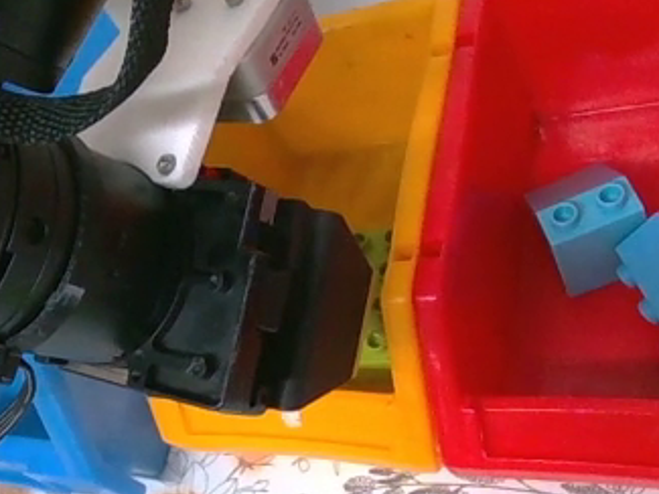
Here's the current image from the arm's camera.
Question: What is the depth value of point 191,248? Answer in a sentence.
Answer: Measured from the camera, point 191,248 is 210mm away.

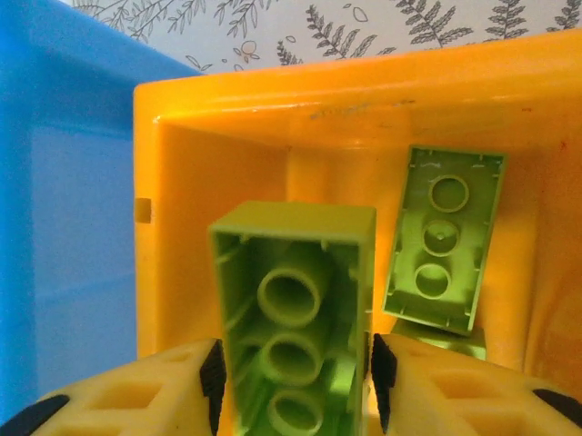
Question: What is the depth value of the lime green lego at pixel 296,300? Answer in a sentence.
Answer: Measured from the camera, the lime green lego at pixel 296,300 is 85mm away.

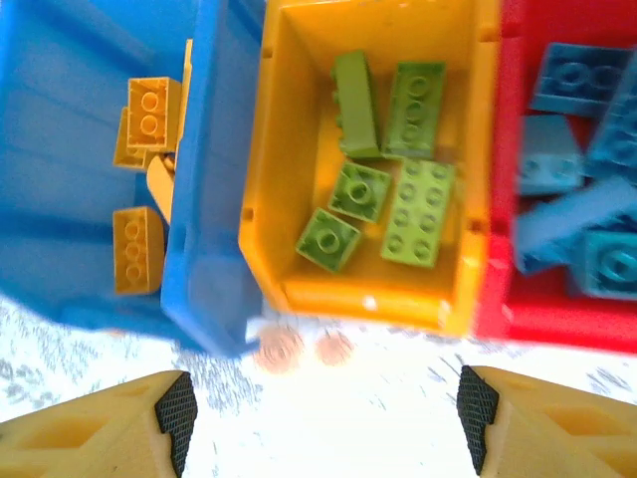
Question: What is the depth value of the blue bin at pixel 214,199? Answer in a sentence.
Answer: Measured from the camera, the blue bin at pixel 214,199 is 190mm away.

